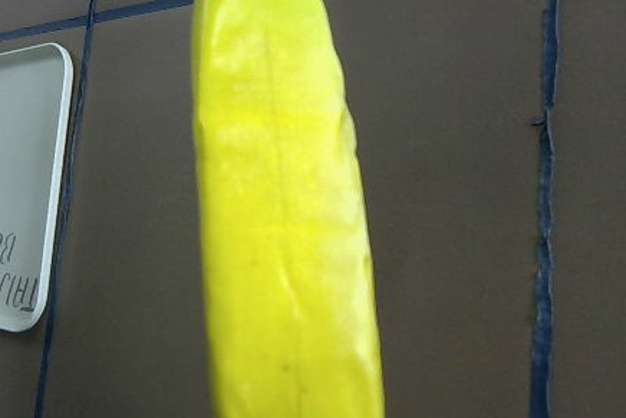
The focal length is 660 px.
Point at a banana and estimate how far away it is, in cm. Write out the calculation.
Pixel: (285, 239)
Edge pixels: (201, 210), (362, 198)
Apparent size = √((362 − 201)² + (210 − 198)²) = 161 px
True size ≈ 3.4 cm
Distance = focal length × true size / apparent size = 660 × 3.4 / 161 = 13.9 cm
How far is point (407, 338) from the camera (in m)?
0.380
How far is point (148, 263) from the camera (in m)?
0.518
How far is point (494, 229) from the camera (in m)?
0.361
